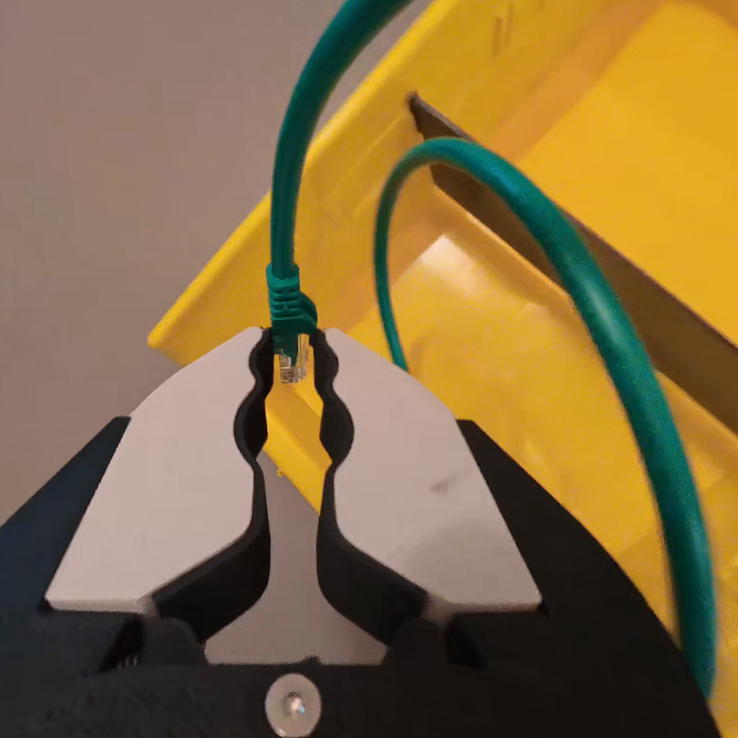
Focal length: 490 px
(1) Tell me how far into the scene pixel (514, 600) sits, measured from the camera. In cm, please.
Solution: ~6.8 centimeters.
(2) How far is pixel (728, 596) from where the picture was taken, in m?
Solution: ~0.181 meters.
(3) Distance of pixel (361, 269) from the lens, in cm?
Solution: ~26.2 centimeters.
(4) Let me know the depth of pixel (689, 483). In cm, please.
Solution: ~7.8 centimeters.
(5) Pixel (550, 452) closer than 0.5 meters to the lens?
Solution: Yes.
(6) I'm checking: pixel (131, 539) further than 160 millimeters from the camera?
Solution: No.
